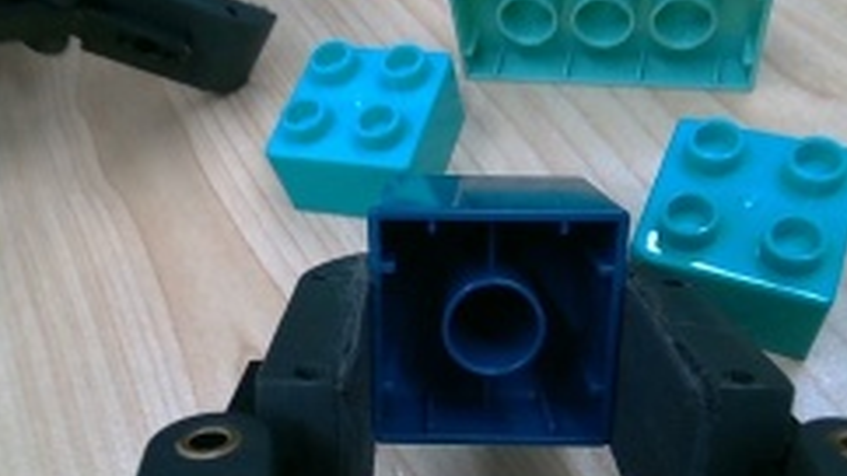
### Is the teal two-by-two brick at (x=365, y=131) more than 3in wide, edge to edge?
(A) Yes
(B) No
(B) No

